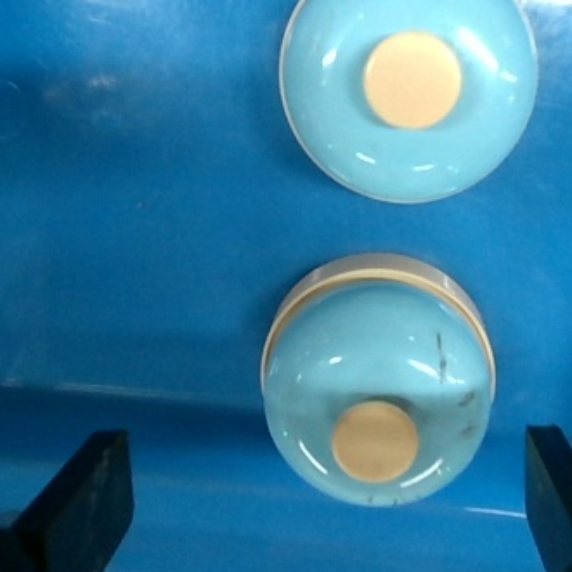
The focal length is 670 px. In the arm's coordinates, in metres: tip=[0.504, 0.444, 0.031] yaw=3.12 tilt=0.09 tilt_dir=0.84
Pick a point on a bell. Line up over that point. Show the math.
Bell: at (377, 397)
Spot straight below the gripper: (327, 439)
Offset right in the image ~ 0.013 m
Offset up in the image ~ 0.014 m
Image right, in the arm's axes = (cos(yaw), sin(yaw)) = (cos(3.12), sin(3.12)) = (-1.000, 0.022)
Image up, in the arm's axes = (-sin(yaw), cos(yaw)) = (-0.022, -1.000)
Move = offset right * image right + offset up * image up = 0.013 * (-1.000, 0.022) + 0.014 * (-0.022, -1.000) = (-0.013, -0.014) m
New position = tip + move = (0.504, 0.444) + (-0.013, -0.014) = (0.491, 0.430) m
Length of the move = sqrt((-0.013)**2 + (-0.014)**2) = 0.019 m
Lined up to begin with (within 0.02 m)? 0.019 < 0.02, so yes
